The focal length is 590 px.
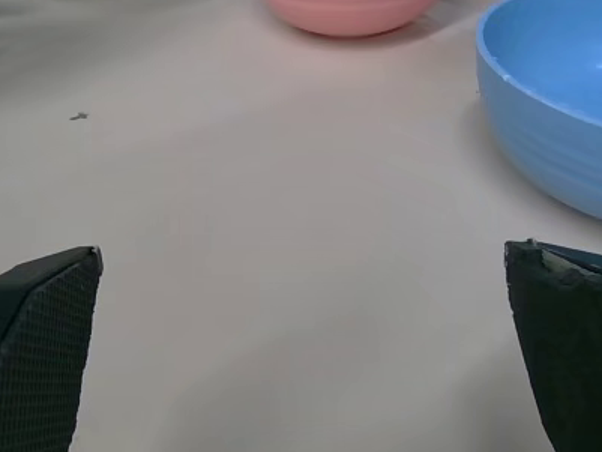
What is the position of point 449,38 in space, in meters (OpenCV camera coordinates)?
(0.083, -0.105, 0.334)

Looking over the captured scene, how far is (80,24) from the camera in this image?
36.6 centimetres

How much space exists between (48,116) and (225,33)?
0.12 metres

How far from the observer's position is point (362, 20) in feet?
1.00

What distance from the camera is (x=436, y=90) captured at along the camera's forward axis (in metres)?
0.29

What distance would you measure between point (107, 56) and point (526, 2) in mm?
223

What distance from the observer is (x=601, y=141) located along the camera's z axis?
0.575ft

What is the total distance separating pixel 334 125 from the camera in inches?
10.67

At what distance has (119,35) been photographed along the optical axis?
0.35 metres

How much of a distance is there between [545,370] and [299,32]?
293mm

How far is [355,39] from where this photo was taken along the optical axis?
1.102 feet

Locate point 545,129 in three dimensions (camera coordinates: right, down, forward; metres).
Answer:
(0.075, -0.030, 0.187)

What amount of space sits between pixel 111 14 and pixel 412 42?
197 millimetres

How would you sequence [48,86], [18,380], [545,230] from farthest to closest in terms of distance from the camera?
[48,86] > [545,230] > [18,380]

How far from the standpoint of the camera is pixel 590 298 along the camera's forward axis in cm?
7.9

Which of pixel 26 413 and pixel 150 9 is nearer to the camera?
pixel 26 413

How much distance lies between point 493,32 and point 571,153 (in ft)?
0.22

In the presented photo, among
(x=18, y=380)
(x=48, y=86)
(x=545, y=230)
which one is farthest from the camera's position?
(x=48, y=86)

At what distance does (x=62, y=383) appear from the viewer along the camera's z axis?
8.1cm

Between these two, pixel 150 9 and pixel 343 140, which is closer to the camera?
pixel 343 140

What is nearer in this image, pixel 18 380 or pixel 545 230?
pixel 18 380

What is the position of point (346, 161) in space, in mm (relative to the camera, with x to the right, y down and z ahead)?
(19, -27, 250)
